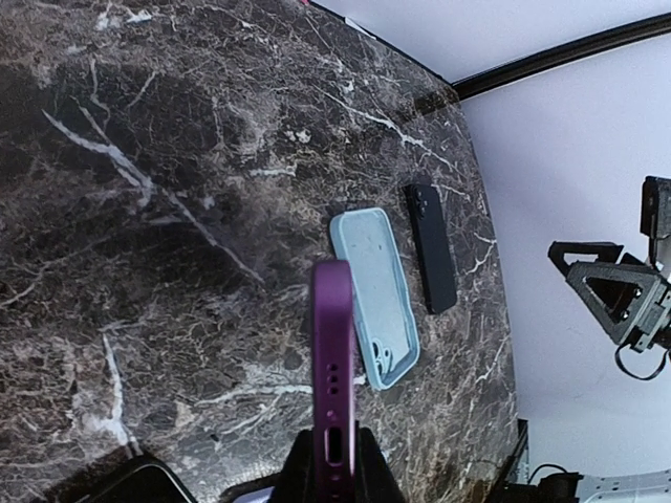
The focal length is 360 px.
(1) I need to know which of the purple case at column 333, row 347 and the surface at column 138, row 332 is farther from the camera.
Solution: the surface at column 138, row 332
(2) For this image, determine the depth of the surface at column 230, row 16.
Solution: 24.2 centimetres
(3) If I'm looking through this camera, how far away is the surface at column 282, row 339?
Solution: 23.4 centimetres
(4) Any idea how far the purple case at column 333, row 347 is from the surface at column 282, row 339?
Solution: 17.9 centimetres
